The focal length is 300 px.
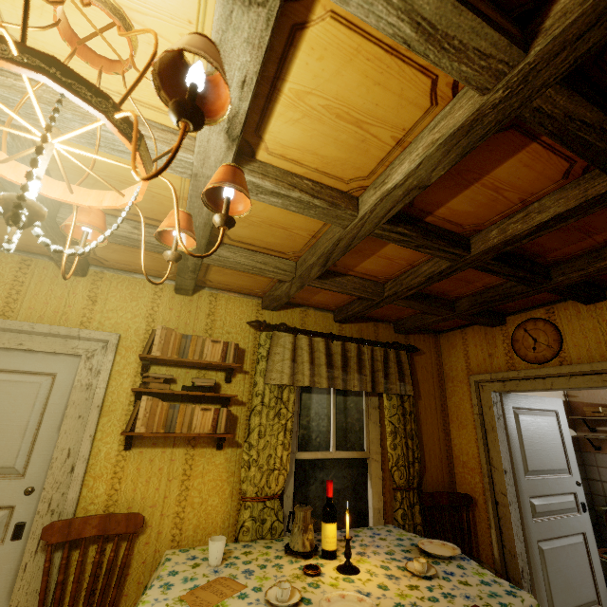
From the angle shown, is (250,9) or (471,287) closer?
(250,9)

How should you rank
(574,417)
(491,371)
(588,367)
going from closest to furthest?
(588,367), (491,371), (574,417)

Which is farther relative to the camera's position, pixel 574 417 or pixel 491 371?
pixel 574 417

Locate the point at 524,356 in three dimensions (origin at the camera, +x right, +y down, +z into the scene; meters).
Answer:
(2.21, 0.53, 3.05)

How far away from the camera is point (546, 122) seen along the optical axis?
3.52 ft

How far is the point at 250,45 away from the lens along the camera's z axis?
0.87 meters

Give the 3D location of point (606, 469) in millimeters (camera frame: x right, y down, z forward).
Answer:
(4278, 2337, 4285)

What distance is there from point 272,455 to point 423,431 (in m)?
1.89

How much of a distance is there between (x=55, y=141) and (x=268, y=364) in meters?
2.21

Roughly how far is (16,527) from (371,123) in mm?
3153

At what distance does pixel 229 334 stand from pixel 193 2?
7.73ft

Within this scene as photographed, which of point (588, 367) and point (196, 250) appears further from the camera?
point (588, 367)

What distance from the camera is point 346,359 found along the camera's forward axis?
3113 millimetres

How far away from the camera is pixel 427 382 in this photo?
12.2ft

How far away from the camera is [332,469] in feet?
9.80

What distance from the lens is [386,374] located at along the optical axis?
3.29 m

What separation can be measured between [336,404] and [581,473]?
4.18m

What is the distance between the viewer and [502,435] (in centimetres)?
316

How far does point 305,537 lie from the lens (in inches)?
84.7

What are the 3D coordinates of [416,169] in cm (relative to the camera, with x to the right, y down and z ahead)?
(48, -57, 128)

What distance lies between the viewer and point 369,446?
3178 millimetres

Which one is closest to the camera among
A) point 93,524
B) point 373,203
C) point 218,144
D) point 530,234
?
point 218,144

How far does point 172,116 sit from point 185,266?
1776 millimetres
